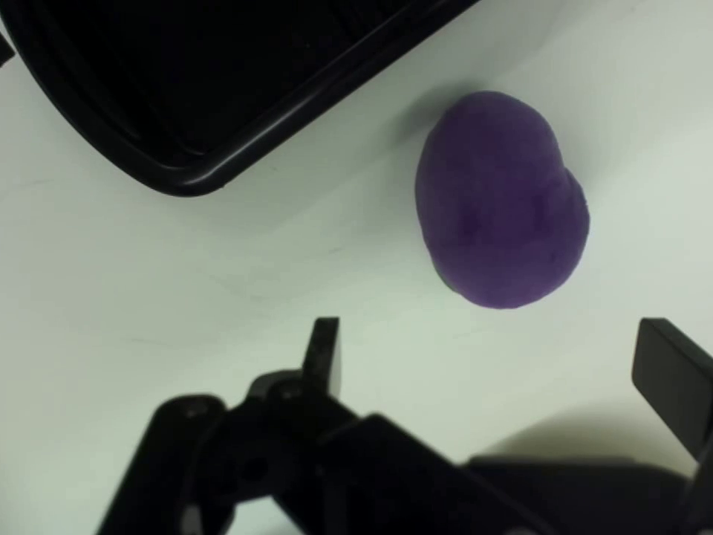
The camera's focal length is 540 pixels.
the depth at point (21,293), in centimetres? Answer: 31.6 cm
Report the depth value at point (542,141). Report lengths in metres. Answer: 0.205 m
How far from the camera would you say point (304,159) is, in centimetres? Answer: 26.7 cm
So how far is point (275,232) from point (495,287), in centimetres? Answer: 12.2 cm
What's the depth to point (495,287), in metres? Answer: 0.209 m
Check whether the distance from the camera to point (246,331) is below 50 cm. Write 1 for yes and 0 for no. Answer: 1
